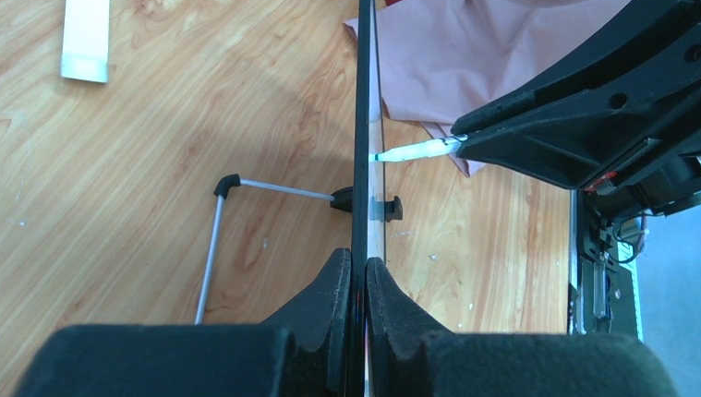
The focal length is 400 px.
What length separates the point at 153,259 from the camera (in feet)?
0.954

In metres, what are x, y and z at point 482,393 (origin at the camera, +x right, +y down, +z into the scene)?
(0.010, 0.015, 0.029)

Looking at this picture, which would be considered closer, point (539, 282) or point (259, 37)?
point (259, 37)

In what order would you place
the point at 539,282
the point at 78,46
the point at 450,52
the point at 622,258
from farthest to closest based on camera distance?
the point at 622,258 → the point at 450,52 → the point at 539,282 → the point at 78,46

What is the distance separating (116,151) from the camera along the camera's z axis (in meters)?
0.312

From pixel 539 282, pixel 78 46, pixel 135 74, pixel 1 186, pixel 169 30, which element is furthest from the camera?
pixel 539 282

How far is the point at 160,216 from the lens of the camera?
30.6cm

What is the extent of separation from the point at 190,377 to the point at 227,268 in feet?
0.969

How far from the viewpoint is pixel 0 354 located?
0.234 metres

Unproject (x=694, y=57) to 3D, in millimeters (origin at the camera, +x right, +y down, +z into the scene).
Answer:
(151, -62, 172)

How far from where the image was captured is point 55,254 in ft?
0.875

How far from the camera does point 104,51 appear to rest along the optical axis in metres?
0.324

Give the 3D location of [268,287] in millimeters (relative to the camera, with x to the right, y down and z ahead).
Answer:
(-66, 72, 319)

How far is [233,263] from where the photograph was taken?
31.5 centimetres

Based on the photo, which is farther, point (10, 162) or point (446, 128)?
point (446, 128)

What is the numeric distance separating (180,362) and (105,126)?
0.344 metres

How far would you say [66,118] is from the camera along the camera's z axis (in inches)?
12.04

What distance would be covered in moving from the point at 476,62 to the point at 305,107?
22.4 cm

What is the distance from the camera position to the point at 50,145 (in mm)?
293

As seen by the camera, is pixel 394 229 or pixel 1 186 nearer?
pixel 1 186

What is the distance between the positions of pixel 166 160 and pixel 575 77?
0.968 feet

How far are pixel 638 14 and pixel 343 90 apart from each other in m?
0.297

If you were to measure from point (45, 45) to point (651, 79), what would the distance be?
0.411 meters
